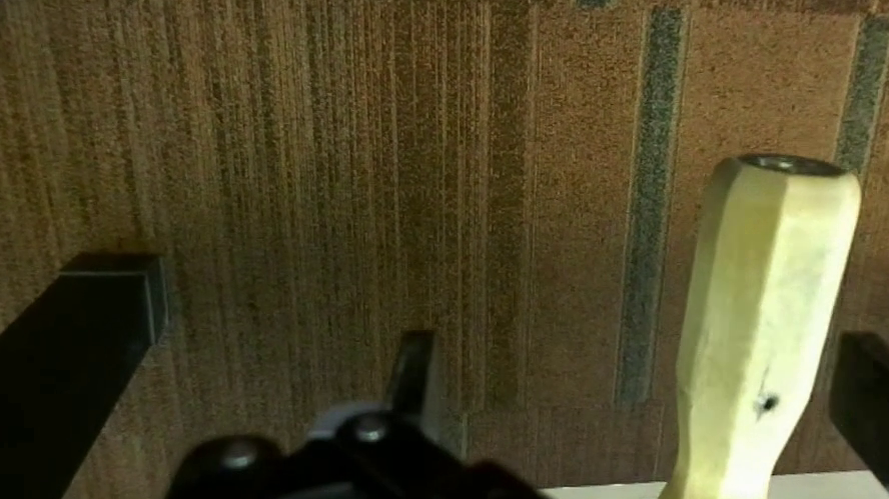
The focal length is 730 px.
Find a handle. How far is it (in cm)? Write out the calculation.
Position in the image: (764, 313)
Edges: (681, 326), (820, 356)
Size in the image = √((820 − 681)² + (356 − 326)²) = 142 px
Real size ≈ 3.5 cm
Depth = focal length × real size / size in the image = 730 × 3.5 / 142 = 18.0 cm
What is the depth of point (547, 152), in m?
1.032
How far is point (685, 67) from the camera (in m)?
1.016
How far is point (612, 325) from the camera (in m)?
1.153
